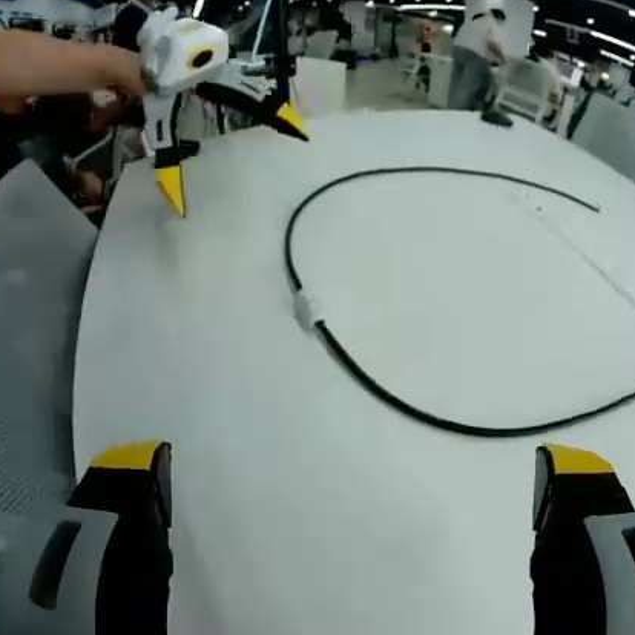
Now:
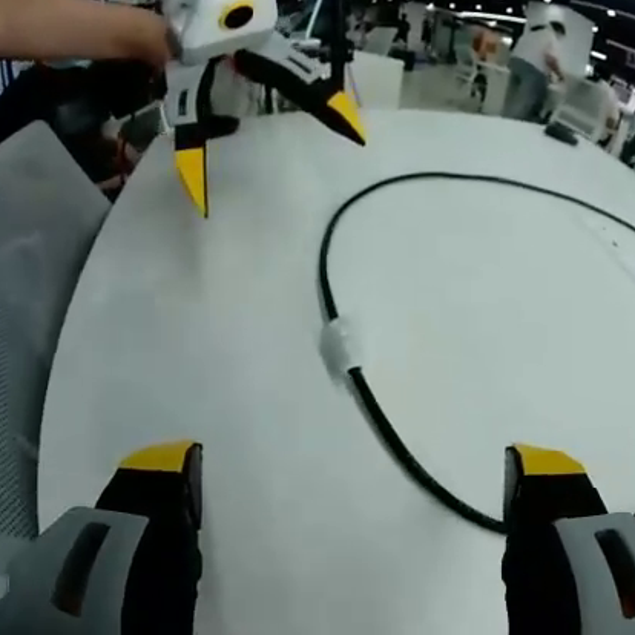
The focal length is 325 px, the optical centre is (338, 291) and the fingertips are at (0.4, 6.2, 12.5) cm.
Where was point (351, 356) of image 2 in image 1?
[316, 313]
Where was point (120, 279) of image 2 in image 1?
[122, 285]
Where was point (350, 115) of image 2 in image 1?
[298, 123]
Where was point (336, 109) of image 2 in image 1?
[285, 119]
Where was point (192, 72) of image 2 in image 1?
[166, 104]
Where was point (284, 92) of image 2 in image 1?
[238, 108]
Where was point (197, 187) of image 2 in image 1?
[176, 195]
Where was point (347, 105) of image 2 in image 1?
[294, 115]
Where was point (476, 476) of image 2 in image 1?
[432, 394]
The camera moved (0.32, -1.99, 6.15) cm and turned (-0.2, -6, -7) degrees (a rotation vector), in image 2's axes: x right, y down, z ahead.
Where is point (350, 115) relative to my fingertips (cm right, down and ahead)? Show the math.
Same point in image 1: (298, 123)
Lens distortion: too large to triangulate
Estimated depth ≈ 23.5 cm
Right of the camera ≈ 0.9 cm
Down from the camera ≈ -14.2 cm
From the fingertips = (right, down, depth) - fingertips = (0.9, -14.2, 23.5) - (0.4, 6.2, 12.5) = (0.5, -20.4, 11.0) cm
Would closing now pinch that exact spot? no
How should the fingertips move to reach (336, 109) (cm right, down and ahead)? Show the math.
Same point in image 1: (285, 119)
Lens distortion: too large to triangulate
Estimated depth ≈ 22.9 cm
Right of the camera ≈ -0.2 cm
Down from the camera ≈ -14.4 cm
From the fingertips = (right, down, depth) - fingertips = (-0.2, -14.4, 22.9) - (0.4, 6.2, 12.5) = (-0.6, -20.6, 10.4) cm
Would closing now pinch that exact spot? no
